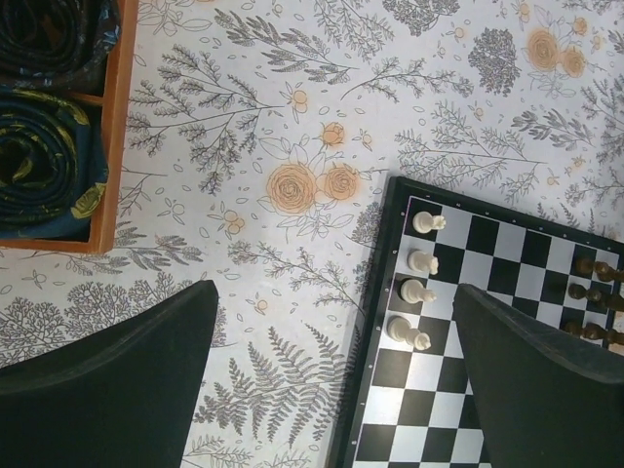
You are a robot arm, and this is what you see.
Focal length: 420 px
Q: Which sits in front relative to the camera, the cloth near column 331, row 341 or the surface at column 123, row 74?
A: The closer one is the surface at column 123, row 74.
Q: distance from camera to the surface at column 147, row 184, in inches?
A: The surface at column 147, row 184 sits about 11.9 in away.
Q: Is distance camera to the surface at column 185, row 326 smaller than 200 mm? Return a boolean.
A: True
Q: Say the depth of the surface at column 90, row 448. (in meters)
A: Looks like 0.075 m.
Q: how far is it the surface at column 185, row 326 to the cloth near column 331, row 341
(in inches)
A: Looks like 9.4 in.
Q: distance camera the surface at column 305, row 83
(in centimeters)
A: It's 32.9 cm away.
